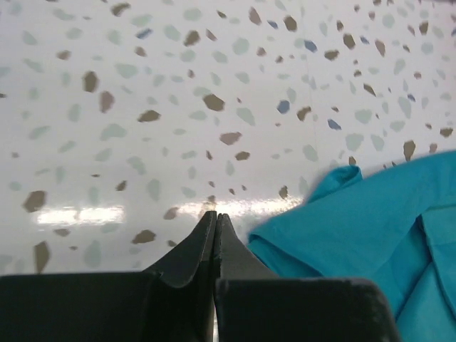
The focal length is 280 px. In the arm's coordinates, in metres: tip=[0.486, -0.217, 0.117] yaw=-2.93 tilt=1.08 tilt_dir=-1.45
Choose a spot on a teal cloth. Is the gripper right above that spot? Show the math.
Teal cloth: at (382, 228)
Going straight down, the gripper lands at: (202, 226)
Gap right in the picture ≈ 0.163 m
Gap up in the picture ≈ -0.001 m
Picture right, in the arm's axes = (cos(yaw), sin(yaw)) = (cos(-2.93), sin(-2.93)) = (-0.978, -0.210)
Picture up, in the arm's axes = (-sin(yaw), cos(yaw)) = (0.210, -0.978)
Move = gap right * picture right + gap up * picture up = 0.163 * (-0.978, -0.210) + (-0.001) * (0.210, -0.978) = (-0.160, -0.033) m
Goal = tip + move = (0.486, -0.217) + (-0.160, -0.033) = (0.326, -0.250) m
Distance to move = sqrt((-0.160)^2 + (-0.033)^2) = 0.163 m
Lined up (within 0.02 m)? 0.163 >= 0.02, so no
